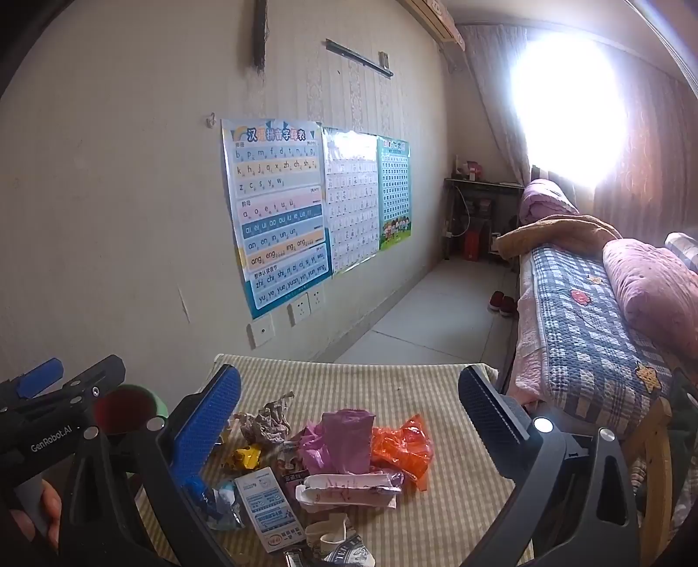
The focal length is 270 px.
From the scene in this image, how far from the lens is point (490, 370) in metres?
0.474

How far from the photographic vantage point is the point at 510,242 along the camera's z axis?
48.00 inches

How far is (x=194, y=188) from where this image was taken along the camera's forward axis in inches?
20.81

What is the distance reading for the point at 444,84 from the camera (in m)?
1.716

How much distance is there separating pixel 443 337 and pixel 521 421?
4.315 feet

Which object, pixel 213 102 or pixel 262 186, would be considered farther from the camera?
pixel 262 186

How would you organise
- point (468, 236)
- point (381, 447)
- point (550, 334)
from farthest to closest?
point (468, 236), point (550, 334), point (381, 447)

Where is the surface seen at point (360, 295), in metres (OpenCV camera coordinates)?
(0.054, 0.004, 1.278)

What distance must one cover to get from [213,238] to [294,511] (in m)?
0.618

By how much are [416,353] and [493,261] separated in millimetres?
1523

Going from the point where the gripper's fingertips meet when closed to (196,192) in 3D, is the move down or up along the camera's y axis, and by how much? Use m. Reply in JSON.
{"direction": "up", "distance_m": 0.282}

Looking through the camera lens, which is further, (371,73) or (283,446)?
(371,73)

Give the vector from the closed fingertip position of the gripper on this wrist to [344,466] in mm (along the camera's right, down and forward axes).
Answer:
(-7, 159, 131)

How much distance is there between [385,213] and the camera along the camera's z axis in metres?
1.311

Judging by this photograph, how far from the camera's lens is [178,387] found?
0.592 metres

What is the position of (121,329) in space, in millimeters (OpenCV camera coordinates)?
(-518, 79, 443)

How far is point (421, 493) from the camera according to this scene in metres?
0.262

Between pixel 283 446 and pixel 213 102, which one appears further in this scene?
pixel 213 102

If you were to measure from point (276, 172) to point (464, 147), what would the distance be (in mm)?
2169

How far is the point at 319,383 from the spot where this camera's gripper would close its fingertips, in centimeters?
36.1

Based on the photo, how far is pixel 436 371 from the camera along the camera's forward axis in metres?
0.468

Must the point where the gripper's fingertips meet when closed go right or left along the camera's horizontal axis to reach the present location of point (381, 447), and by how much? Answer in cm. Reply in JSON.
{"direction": "right", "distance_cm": 3.7}

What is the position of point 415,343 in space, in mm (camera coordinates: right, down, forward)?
(325, 242, 1277)

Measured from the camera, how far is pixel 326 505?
8.27 inches

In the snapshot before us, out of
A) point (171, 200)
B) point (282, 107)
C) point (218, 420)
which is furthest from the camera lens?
point (282, 107)

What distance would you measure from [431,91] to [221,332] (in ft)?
6.797

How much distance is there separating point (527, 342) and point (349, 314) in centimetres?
82.8
